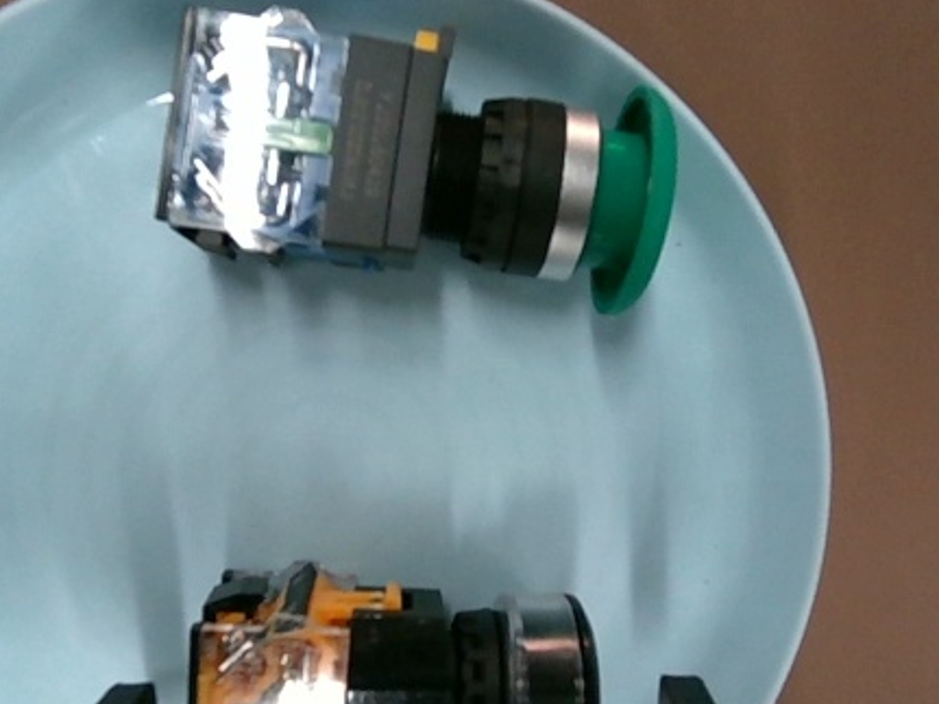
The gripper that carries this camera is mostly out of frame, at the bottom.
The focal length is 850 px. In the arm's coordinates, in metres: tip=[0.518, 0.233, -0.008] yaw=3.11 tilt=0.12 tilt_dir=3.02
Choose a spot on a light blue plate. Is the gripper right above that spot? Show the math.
Light blue plate: pixel (40, 413)
Going straight down, the gripper lands at: (414, 697)
Gap right in the picture ≈ -0.066 m
Gap up in the picture ≈ 0.058 m
Picture right, in the arm's axes = (cos(yaw), sin(yaw)) = (cos(3.11), sin(3.11)) = (-1.000, 0.032)
Picture up, in the arm's axes = (-sin(yaw), cos(yaw)) = (-0.032, -1.000)
Move = gap right * picture right + gap up * picture up = -0.066 * (-1.000, 0.032) + 0.058 * (-0.032, -1.000) = (0.064, -0.060) m
Goal = tip + move = (0.518, 0.233) + (0.064, -0.060) = (0.582, 0.173) m
Length of the move = sqrt(0.064^2 + (-0.060)^2) = 0.088 m
Lined up (within 0.02 m)? 0.088 >= 0.02, so no
